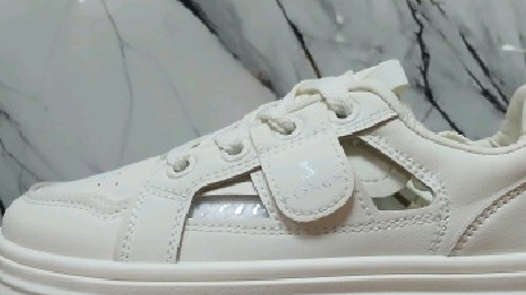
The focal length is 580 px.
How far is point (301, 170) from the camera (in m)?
0.22
